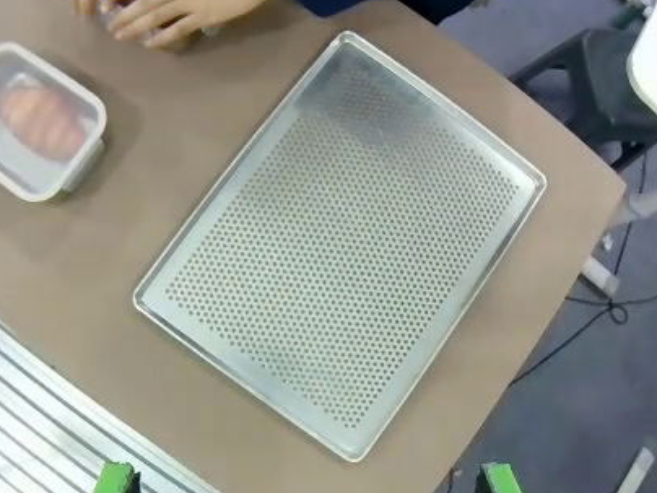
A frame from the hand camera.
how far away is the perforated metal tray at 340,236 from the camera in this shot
65.0 centimetres

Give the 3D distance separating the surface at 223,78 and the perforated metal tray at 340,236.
23.1 centimetres

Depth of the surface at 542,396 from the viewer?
157.2 centimetres

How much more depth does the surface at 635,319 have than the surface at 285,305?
100.9 centimetres

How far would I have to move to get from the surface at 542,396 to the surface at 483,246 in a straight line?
109.0 centimetres

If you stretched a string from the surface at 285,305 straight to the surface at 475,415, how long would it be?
25.1 centimetres

